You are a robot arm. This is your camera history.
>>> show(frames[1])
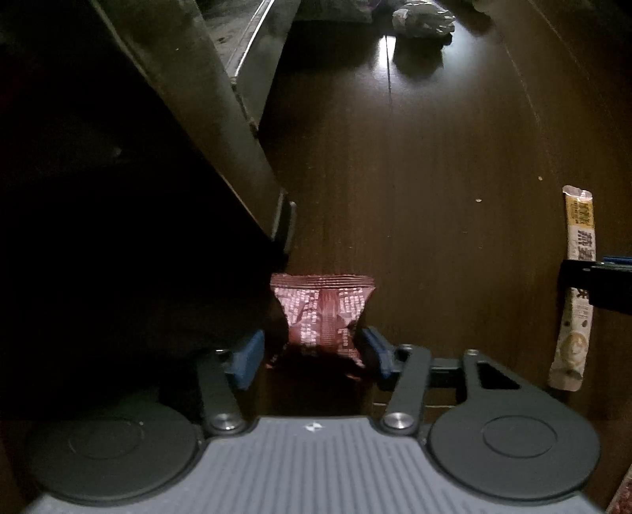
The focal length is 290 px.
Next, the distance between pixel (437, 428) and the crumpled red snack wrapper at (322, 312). 8.3 centimeters
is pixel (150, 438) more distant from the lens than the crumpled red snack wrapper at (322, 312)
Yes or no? No
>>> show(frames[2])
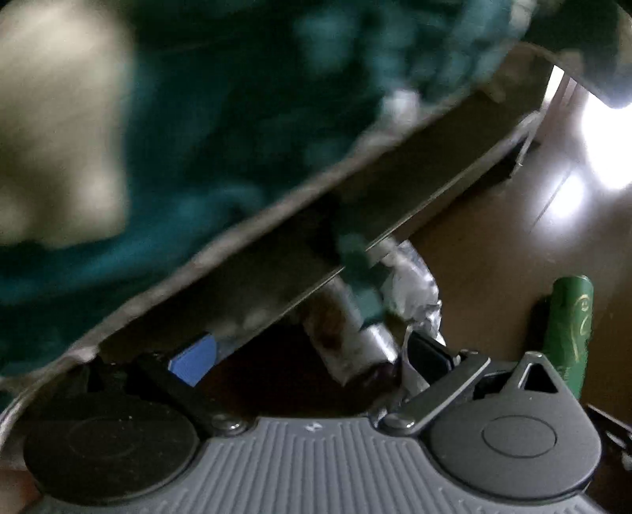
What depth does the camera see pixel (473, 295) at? 23.5 centimeters
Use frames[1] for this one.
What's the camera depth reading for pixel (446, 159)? 17.6 centimeters
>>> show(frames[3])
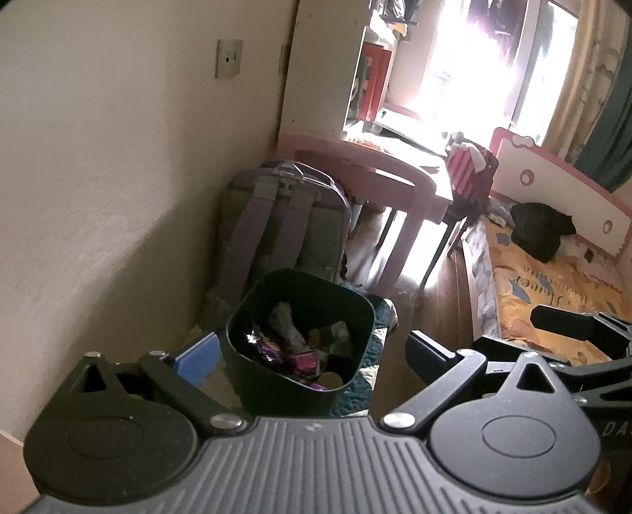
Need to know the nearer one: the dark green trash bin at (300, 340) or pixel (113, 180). Pixel (113, 180)
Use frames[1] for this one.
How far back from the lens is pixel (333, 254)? 17.1 centimeters
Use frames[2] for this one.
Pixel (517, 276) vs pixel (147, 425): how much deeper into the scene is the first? 18.2 centimeters
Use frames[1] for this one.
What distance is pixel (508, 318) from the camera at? 15.2 centimeters
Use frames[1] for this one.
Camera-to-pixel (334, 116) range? 18.9 centimeters
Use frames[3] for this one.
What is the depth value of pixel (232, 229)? 64.7 centimeters
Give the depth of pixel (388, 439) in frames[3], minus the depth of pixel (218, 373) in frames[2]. -16.4 centimeters
